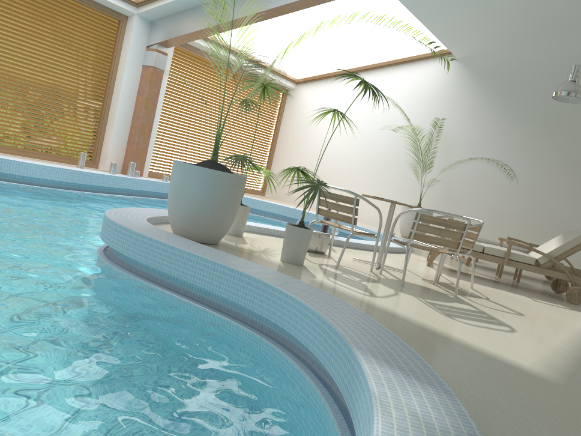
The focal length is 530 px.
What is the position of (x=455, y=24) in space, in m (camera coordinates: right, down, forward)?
(3.16, -3.71, 10.21)

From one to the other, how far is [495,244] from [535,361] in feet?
17.5

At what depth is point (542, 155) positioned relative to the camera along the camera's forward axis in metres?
10.8

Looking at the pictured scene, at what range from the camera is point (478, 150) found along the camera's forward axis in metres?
11.6

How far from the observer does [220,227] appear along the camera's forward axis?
4565 millimetres

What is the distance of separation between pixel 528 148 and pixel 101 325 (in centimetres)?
1028

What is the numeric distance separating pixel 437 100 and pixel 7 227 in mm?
9915

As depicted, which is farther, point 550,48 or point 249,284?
point 550,48

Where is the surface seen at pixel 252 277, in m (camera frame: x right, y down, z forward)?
(-0.23, 0.37, 3.33)

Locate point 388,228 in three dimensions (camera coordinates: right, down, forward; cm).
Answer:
(105, 11, 570)

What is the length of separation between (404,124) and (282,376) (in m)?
10.7

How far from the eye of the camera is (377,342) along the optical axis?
2.47 meters

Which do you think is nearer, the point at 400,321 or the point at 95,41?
the point at 400,321

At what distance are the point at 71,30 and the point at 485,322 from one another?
9005 millimetres

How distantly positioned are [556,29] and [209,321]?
9.98 m

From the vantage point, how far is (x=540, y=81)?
10.9 m

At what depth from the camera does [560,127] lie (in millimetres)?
10664

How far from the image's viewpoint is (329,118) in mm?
13831

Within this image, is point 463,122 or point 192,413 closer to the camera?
point 192,413

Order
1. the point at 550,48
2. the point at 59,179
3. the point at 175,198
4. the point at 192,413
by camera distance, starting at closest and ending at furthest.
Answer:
the point at 192,413 → the point at 175,198 → the point at 59,179 → the point at 550,48

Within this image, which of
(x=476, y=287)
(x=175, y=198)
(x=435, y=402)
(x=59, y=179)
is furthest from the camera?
(x=59, y=179)

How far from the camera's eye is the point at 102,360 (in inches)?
94.9

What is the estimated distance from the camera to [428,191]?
479 inches
